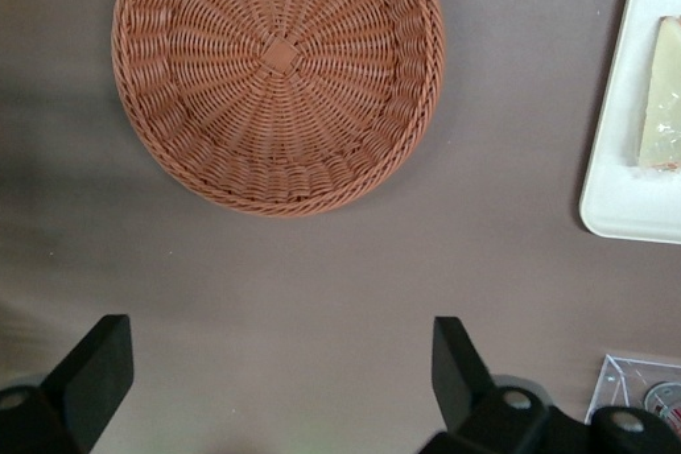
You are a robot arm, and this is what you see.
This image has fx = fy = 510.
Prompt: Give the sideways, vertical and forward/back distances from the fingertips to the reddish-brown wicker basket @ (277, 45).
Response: Left by 3.0 cm, then up by 10.5 cm, then forward by 34.5 cm.

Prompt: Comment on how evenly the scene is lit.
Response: Uneven, with soft shadows at left

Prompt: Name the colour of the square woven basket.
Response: The woven basket is actually round, not square, and it is reddish-brown.

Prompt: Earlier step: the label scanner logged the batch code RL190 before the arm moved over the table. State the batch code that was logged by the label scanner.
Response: The label scanner logged the batch code RL190.

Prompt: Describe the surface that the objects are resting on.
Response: The objects rest on a plain, smooth greyish-brown surface.

